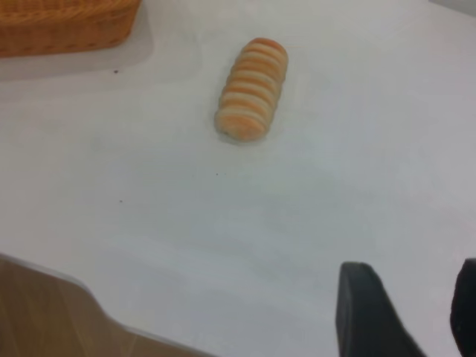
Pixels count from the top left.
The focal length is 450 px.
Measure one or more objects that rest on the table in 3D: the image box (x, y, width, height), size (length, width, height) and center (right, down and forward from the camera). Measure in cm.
- bread roll: [216, 38, 73, 103], [13.7, 6.2, 4.0], [1.7, -10.3, 53.5] cm

